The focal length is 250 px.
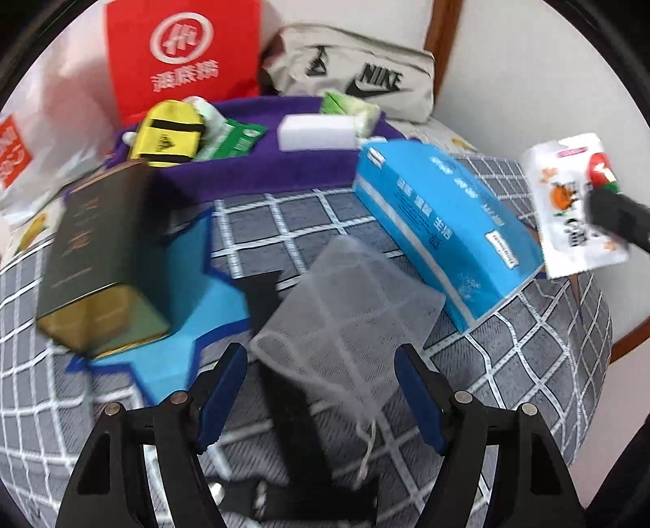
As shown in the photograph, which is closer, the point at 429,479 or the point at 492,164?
the point at 429,479

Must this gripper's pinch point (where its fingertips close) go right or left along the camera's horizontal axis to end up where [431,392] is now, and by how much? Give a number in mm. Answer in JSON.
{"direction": "right", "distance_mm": 39}

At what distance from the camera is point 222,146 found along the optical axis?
22.5 cm

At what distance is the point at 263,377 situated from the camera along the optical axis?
12.4 cm

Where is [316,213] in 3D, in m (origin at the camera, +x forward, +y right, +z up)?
(0.198, -0.004, 0.056)

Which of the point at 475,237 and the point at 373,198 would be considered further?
the point at 373,198

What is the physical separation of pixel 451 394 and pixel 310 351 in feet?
0.27

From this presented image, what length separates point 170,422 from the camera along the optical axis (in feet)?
0.19

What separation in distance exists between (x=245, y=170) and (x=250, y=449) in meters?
0.19

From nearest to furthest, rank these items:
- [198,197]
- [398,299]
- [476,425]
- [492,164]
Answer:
[476,425] < [398,299] < [198,197] < [492,164]

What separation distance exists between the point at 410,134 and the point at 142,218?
1.287 feet

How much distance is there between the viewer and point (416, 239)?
0.17m

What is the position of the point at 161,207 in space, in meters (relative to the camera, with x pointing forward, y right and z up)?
(0.161, -0.124, 0.059)

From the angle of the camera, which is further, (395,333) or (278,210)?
(278,210)

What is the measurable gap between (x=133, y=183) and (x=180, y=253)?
0.208 feet

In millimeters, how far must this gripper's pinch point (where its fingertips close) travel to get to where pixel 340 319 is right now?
26

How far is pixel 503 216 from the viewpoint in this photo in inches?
5.43

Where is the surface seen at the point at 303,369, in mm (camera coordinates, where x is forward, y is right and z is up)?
(129, -9, -47)

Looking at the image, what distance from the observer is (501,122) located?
393mm

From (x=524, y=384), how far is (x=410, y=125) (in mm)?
441

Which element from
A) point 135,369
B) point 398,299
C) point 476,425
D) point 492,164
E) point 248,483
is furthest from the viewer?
point 492,164

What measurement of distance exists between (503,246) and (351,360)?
116mm

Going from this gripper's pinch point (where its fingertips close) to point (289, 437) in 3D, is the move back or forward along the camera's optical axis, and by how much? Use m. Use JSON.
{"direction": "back", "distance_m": 0.024}

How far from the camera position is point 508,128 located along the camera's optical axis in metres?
0.39

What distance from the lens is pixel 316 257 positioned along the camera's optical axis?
17.3cm

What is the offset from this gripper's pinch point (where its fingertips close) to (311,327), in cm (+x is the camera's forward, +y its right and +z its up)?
(1.4, -0.5, 0.9)

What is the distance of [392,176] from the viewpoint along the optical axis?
0.531 ft
